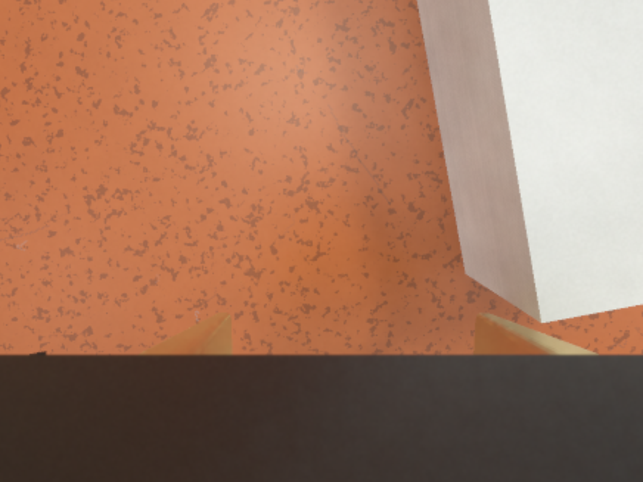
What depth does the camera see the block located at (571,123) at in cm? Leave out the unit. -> 11.4
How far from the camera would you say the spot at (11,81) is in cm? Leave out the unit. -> 18.7
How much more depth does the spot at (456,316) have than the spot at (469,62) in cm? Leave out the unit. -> 5.8
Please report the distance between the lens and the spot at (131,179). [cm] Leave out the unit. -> 19.0
